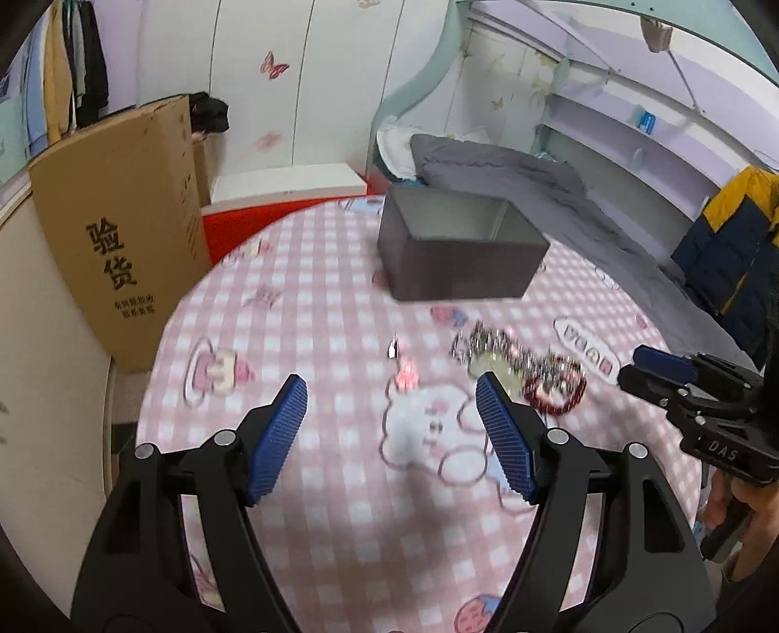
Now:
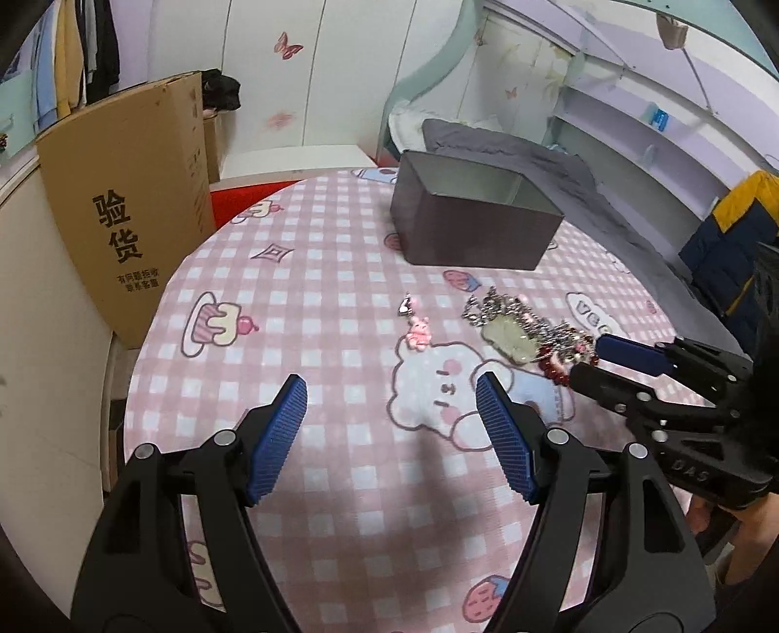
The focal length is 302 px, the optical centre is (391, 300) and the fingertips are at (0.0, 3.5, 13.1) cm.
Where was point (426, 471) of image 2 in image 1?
[416, 503]
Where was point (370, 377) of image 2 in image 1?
[362, 420]
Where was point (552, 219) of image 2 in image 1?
[538, 248]
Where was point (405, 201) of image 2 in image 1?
[392, 235]
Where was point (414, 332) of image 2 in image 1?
[402, 374]
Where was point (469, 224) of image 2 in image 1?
[454, 263]
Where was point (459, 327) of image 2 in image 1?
[446, 366]
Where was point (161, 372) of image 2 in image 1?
[167, 420]
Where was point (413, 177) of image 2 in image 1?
[398, 217]
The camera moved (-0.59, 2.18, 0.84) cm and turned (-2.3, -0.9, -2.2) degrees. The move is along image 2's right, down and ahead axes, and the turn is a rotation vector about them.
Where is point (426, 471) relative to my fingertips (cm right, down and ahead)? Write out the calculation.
Same point in image 1: (416, 503)
Lens distortion: too large to triangulate
Depth by eye ≈ 13.6 cm
Right of the camera ≈ 1.8 cm
Down from the camera ≈ 8.7 cm
From the fingertips = (right, down, depth) - fingertips = (1.8, 8.7, 13.6) - (0.0, 3.5, 13.1) = (1.8, 5.2, 0.5) cm
Would closing now pinch that exact spot? no
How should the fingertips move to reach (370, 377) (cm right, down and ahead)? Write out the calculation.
Same point in image 1: (362, 420)
Lens distortion: too large to triangulate
Depth by eye ≈ 17.0 cm
Right of the camera ≈ -1.3 cm
Down from the camera ≈ 4.5 cm
From the fingertips = (right, down, depth) - fingertips = (-1.3, 4.5, 17.0) - (0.0, 3.5, 13.1) = (-1.3, 1.0, 3.9) cm
Would closing now pinch that exact spot? no
